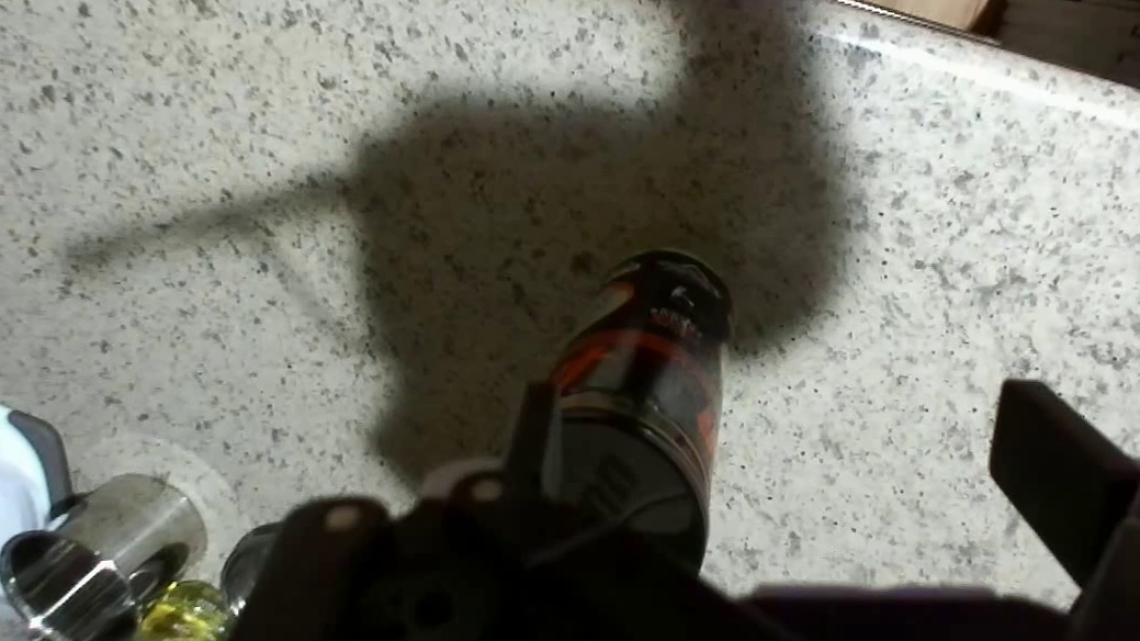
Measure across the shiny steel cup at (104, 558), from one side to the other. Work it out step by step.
Physical span ≈ 8.9 cm
Edges: (74, 507), (140, 617)
Apparent span = √((140 - 74)² + (617 - 507)²) = 128 px
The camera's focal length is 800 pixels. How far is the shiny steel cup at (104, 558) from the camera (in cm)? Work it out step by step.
Distance = focal length · physical span / apparent span = 800 · 8.9 / 128 = 55.6 cm
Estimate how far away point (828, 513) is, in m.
0.499
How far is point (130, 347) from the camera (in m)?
0.553
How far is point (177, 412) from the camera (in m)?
0.569
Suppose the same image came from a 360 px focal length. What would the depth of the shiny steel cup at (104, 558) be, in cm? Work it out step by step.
Distance = focal length · physical span / apparent span = 360 · 8.9 / 128 = 25.0 cm
